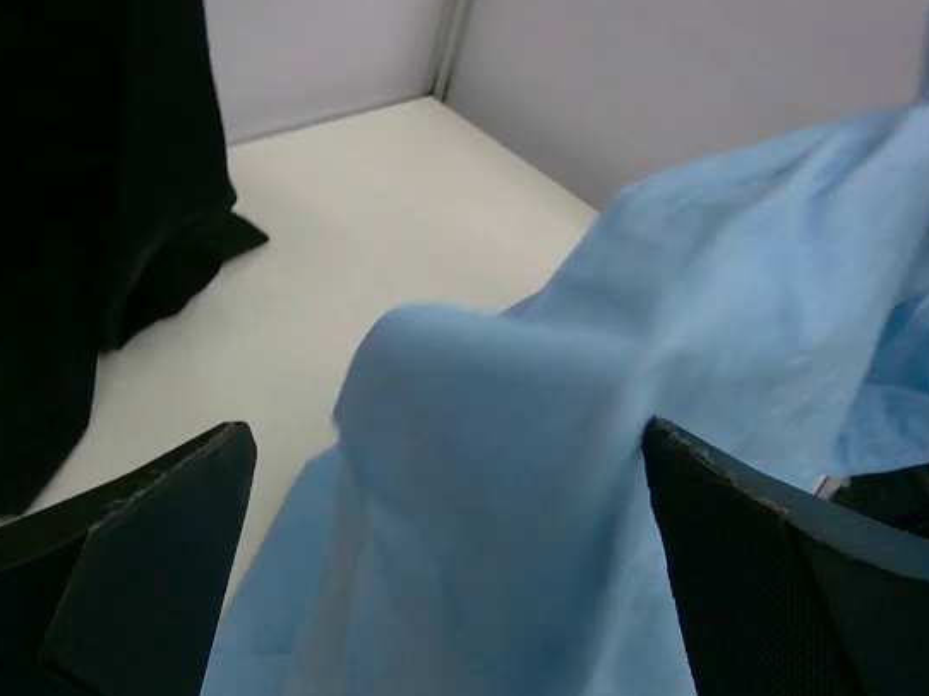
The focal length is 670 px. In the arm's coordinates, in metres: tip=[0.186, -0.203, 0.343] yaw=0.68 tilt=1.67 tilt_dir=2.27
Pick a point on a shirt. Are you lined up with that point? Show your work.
Shirt: at (566, 504)
Where the gripper would land, going straight down: below the image
Gap right in the image: about 0.030 m
Gap up in the image: about -0.010 m (measured in the arm's xy plane; from this camera angle, the point appears above the landing spot)
Image right, in the arm's axes = (cos(yaw), sin(yaw)) = (cos(0.68), sin(0.68)) = (0.778, 0.629)
Image up, in the arm's axes = (-sin(yaw), cos(yaw)) = (-0.629, 0.778)
Move = gap right * image right + gap up * image up = 0.030 * (0.778, 0.629) + (-0.010) * (-0.629, 0.778) = (0.030, 0.011) m
New position = tip + move = (0.186, -0.203) + (0.030, 0.011) = (0.216, -0.192) m
Length of the move = sqrt(0.030^2 + 0.011^2) = 0.032 m
Lined up (within 0.02 m)? 0.032 >= 0.02, so no
